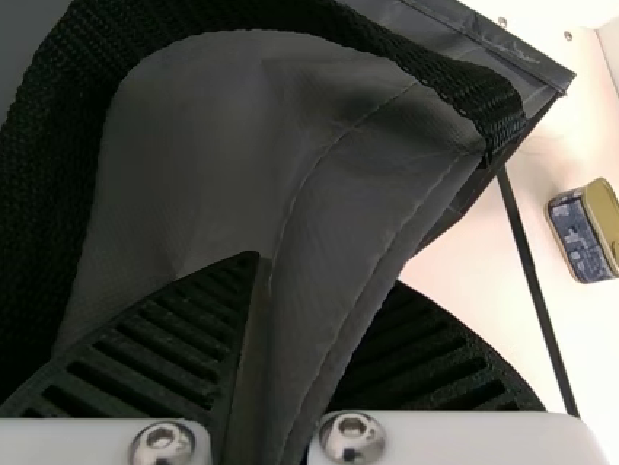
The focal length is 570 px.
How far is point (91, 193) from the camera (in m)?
0.177
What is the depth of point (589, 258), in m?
0.549
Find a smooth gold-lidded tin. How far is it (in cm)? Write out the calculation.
Position in the image: (587, 220)
Edges: (574, 191), (612, 277)
Apparent size = sqrt((612 - 574)**2 + (277 - 191)**2) = 94 px
True size ~ 9.0 cm
Distance = focal length * true size / apparent size = 570 * 9.0 / 94 = 54.6 cm
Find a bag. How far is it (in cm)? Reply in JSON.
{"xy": [216, 104], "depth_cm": 18.5}
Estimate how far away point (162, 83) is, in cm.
19.4
